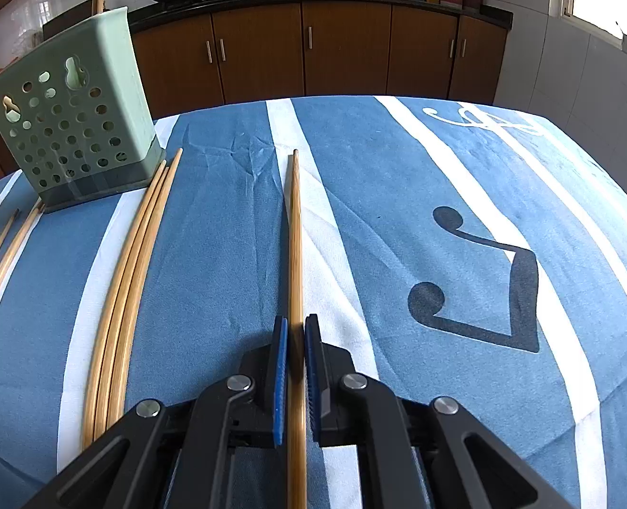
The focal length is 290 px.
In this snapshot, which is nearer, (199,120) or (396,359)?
(396,359)

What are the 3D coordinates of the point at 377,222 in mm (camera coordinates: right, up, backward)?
(39, 20, -178)

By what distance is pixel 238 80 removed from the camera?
1.130 meters

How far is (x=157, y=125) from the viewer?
0.281 meters

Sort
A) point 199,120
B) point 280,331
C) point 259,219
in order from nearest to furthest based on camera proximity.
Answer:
point 280,331 → point 259,219 → point 199,120

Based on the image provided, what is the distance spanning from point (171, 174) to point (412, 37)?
143.5 centimetres

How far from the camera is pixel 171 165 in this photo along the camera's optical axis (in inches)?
8.34

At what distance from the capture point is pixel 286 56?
42.81 inches

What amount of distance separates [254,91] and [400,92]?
73.3 centimetres

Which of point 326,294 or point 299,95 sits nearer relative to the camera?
point 326,294

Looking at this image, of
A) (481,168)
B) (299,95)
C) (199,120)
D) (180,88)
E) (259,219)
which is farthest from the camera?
(299,95)

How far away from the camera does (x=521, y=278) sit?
15.0 centimetres

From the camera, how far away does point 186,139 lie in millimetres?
251

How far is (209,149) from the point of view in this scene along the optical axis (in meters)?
0.237

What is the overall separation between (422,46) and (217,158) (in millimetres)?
1432

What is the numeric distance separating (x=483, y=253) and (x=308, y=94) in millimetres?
1339

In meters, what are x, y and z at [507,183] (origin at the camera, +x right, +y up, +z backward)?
(0.174, 0.062, -0.216)

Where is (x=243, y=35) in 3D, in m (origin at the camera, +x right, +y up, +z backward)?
(-0.283, 0.929, -0.971)

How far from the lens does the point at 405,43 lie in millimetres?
1095

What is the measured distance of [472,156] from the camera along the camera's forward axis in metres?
0.240

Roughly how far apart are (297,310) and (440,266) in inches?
3.30

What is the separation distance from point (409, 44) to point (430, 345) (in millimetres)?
1492

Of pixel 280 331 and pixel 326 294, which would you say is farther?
pixel 326 294
